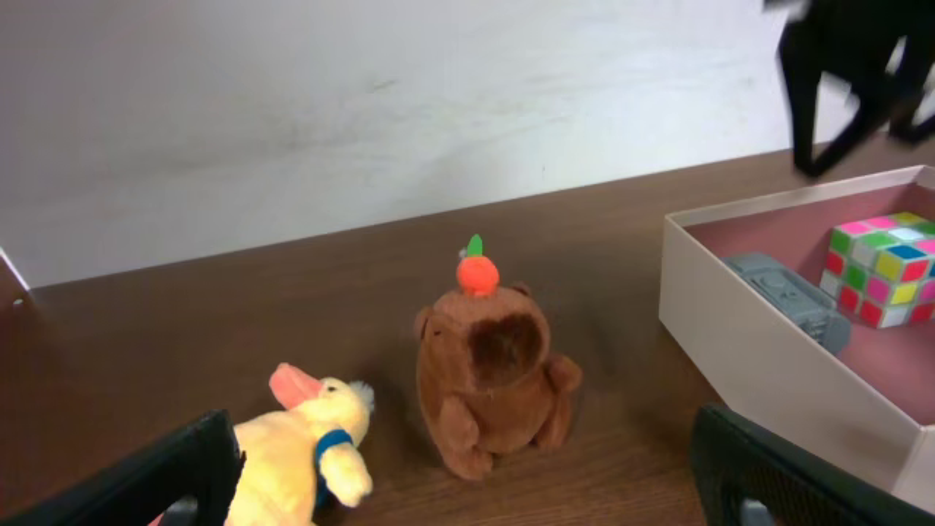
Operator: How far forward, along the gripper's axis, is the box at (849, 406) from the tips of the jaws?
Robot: 7.8 centimetres
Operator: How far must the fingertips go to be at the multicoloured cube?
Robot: 35.6 centimetres
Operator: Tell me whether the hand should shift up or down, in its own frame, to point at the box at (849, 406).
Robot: Down
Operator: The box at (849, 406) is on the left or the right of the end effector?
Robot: Right
